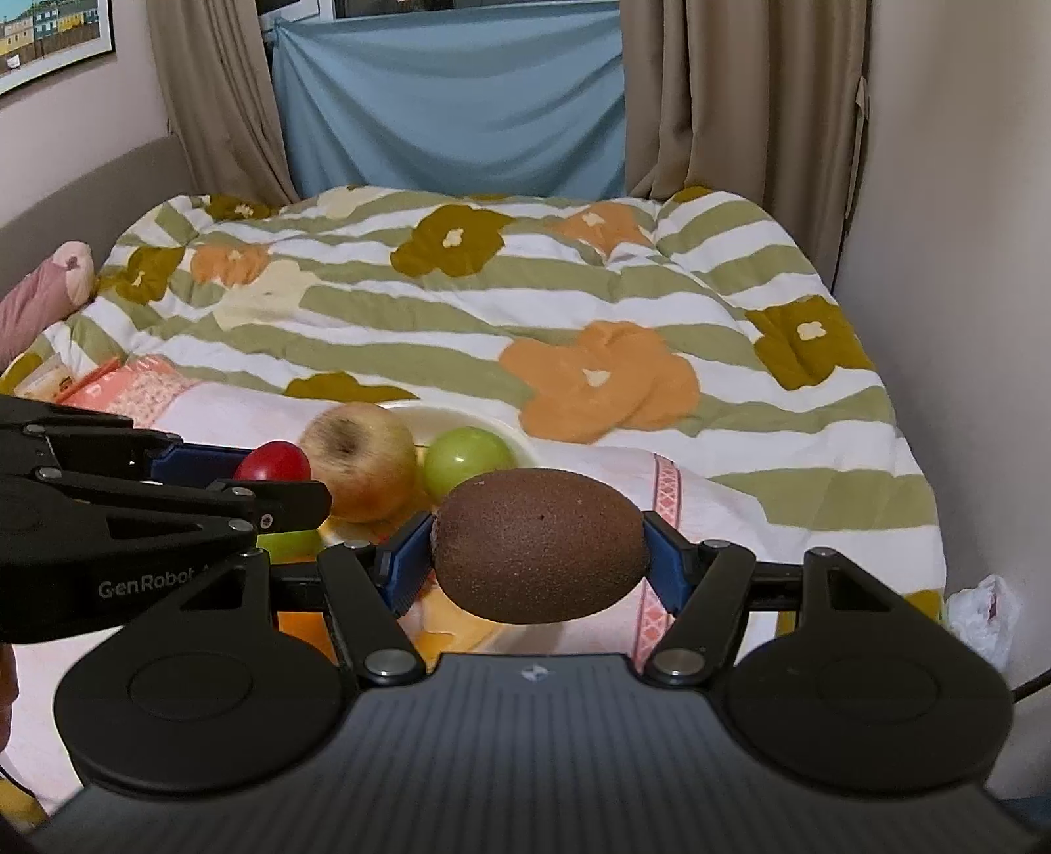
The width across the brown kiwi works out to 0.06 metres.
The brown kiwi sits 0.11 metres from the camera.
